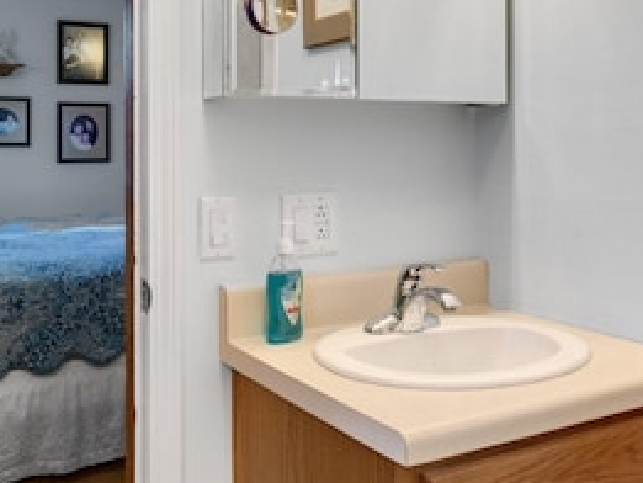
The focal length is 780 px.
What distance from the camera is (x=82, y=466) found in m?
2.99

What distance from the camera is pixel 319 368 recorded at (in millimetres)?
1294

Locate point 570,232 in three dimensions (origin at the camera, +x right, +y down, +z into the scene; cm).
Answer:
(49, -2, 157)

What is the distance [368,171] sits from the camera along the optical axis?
1.62 metres

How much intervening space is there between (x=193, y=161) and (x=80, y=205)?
4191 millimetres

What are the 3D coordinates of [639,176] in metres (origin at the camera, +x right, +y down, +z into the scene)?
(0.57, -0.12, 1.42)

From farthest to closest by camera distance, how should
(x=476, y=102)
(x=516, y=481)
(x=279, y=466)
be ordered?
(x=476, y=102)
(x=279, y=466)
(x=516, y=481)

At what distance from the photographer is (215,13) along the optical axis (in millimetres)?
1367

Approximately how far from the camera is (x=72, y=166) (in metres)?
5.28

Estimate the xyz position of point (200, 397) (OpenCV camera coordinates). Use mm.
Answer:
(-223, 280, 1472)

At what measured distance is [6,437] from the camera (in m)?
2.82

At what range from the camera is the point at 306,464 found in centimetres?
128

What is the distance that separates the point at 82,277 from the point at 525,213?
1834 mm

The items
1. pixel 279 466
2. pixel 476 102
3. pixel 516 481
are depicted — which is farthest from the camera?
pixel 476 102

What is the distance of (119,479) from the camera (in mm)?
2994

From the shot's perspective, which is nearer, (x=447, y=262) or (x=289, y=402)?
(x=289, y=402)

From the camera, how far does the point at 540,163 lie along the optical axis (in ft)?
5.28

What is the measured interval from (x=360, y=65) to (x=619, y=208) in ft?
1.80

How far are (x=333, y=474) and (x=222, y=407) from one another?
35 centimetres

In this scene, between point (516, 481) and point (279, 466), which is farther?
point (279, 466)

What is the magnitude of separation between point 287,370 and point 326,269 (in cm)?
34

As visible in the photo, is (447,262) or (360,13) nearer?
(360,13)

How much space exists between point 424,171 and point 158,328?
0.67 metres
